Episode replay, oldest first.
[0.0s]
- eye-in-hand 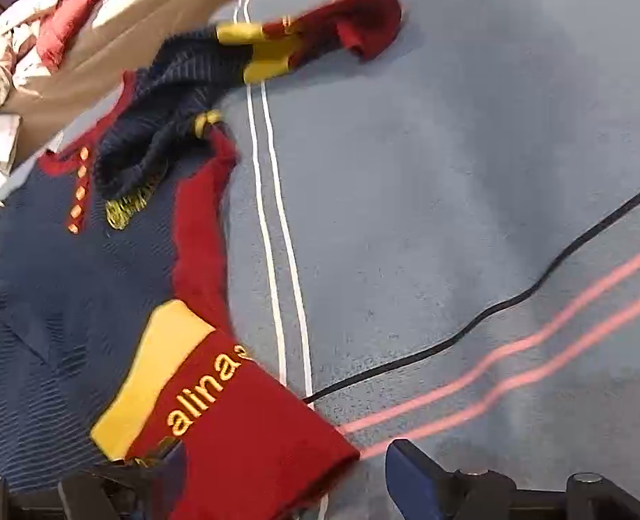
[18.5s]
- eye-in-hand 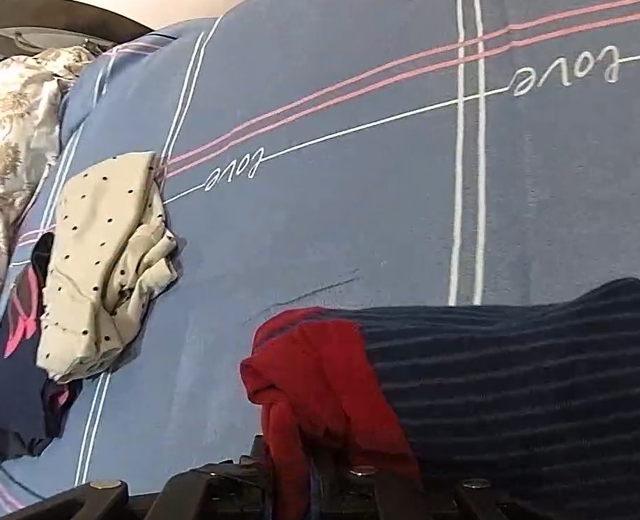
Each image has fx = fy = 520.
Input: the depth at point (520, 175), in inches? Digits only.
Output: 8.9
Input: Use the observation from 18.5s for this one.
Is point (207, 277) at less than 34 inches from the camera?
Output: Yep
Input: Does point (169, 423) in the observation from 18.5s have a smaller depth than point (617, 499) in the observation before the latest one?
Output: Nope
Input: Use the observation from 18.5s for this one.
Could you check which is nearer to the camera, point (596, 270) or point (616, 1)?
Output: point (596, 270)
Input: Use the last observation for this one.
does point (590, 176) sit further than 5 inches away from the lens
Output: Yep
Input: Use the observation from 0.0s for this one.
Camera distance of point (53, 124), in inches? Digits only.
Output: 50.8
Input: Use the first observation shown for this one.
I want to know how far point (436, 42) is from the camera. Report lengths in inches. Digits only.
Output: 11.9
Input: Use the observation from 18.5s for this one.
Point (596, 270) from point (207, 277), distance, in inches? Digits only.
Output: 10.1
